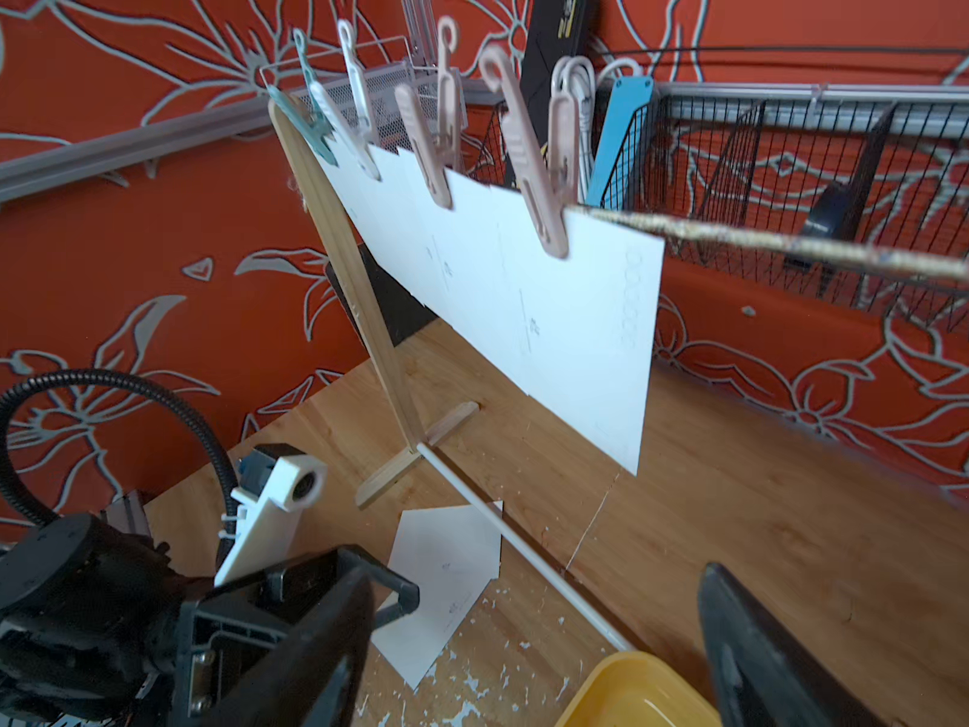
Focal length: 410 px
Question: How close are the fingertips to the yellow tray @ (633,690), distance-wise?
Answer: Roughly 396 millimeters.

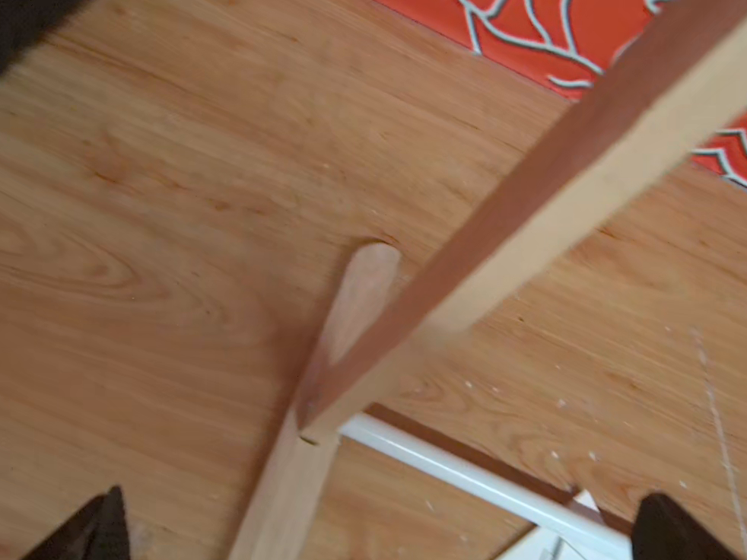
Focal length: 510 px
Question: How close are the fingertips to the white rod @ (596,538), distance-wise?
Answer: Roughly 235 millimeters.

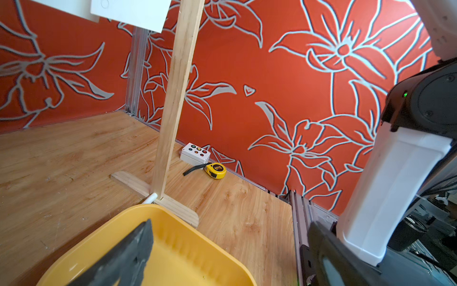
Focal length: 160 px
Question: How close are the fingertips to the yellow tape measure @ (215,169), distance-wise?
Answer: Roughly 406 millimeters.

